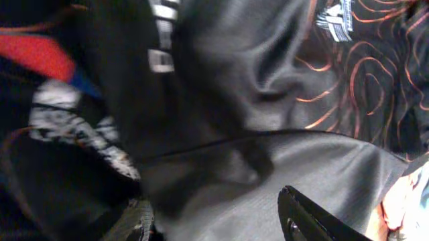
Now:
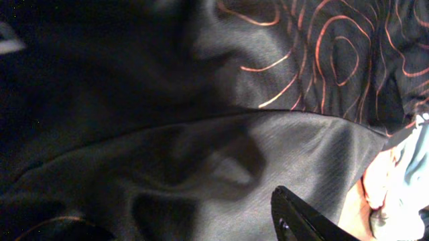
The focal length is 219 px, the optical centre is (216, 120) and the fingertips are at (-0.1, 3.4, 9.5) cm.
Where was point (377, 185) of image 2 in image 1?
[396, 206]
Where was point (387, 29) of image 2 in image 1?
[407, 69]
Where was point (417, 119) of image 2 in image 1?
out of view
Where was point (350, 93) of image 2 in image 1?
[377, 122]
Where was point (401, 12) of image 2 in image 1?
[418, 54]
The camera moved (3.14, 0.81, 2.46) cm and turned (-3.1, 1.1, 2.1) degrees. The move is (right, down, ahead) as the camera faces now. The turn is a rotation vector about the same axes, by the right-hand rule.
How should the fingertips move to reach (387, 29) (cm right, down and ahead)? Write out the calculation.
Match in image 1: (407, 69)
Lens distortion: small
Corrected for the turn = (407, 69) rotated by (3.1, -1.1, -2.1) degrees = (400, 50)
Parallax in y = 50 - 29 = 21 px
Pixels from centre = 50 - 120 = -70 px
Depth = (focal length × move down - pixels from centre × move ahead) / parallax = (219 × 0.81 - (-70) × 2.46) / 21 = (177.39 - (-172.2)) / 21 = 349.59 / 21 = 16.6 cm
Right of the camera ≈ 13.2 cm
Down from the camera ≈ -7.1 cm
From the fingertips = (right, down, depth) - fingertips = (13.2, -7.1, 16.6) - (-0.1, 3.4, 9.5) = (13.3, -10.5, 7.1) cm
Between the fingers? no
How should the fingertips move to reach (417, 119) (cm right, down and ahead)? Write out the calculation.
Match in image 1: out of view, so can't triangulate
Depth ≈ 18.4 cm
Right of the camera ≈ 17.2 cm
Down from the camera ≈ -0.1 cm
From the fingertips = (right, down, depth) - fingertips = (17.2, -0.1, 18.4) - (-0.1, 3.4, 9.5) = (17.3, -3.5, 8.9) cm
Between the fingers? no
